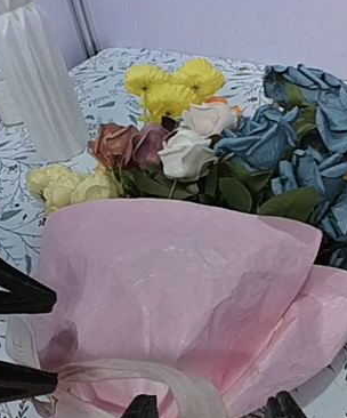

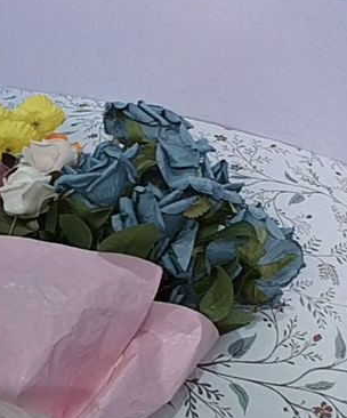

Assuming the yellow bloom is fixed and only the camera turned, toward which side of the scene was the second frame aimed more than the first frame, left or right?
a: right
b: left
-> a
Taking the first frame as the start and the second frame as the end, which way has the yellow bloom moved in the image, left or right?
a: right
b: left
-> b
